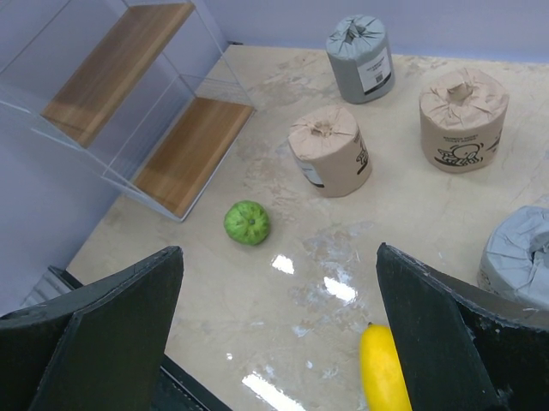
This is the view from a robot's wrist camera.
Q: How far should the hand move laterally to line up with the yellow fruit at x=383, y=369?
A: That's 12cm to the right.
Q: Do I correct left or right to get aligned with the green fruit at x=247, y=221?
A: Left, no doubt.
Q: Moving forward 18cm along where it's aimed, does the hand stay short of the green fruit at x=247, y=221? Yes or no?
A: yes
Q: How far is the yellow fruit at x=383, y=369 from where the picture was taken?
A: I'd say 38cm.
